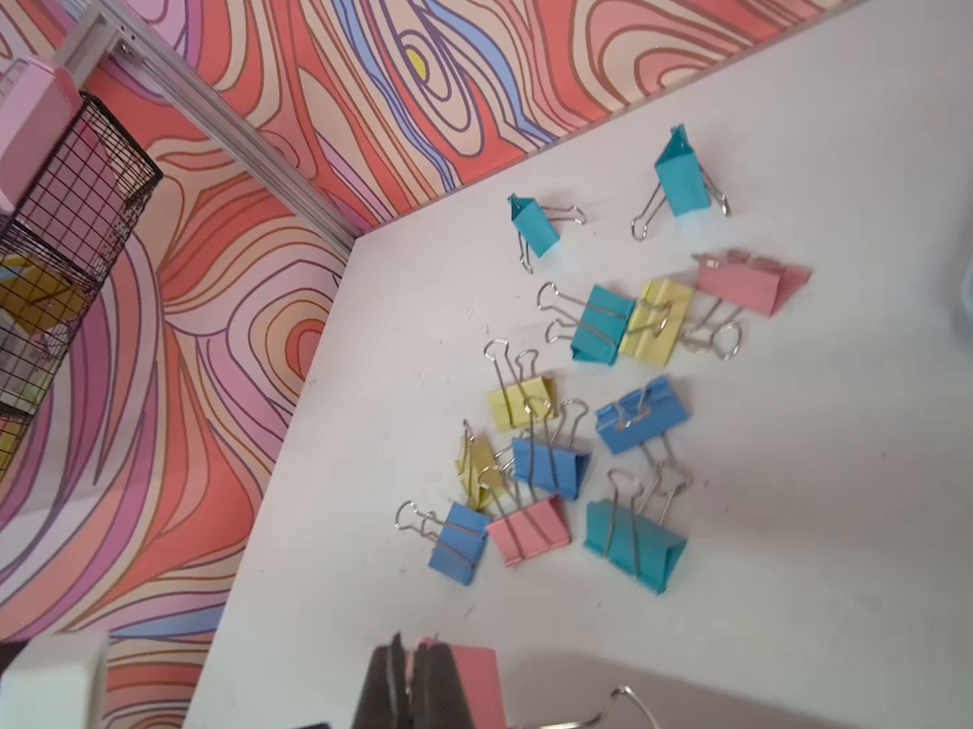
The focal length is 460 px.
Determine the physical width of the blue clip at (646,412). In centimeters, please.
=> Close to 3.2 centimeters.
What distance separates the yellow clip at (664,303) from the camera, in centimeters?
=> Roughly 30.9 centimeters from the viewpoint.
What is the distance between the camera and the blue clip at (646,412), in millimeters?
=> Approximately 300 millimeters.
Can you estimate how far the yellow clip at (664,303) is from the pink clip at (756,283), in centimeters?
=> Roughly 5.1 centimeters in a straight line.
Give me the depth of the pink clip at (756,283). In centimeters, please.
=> It's 28.6 centimeters away.
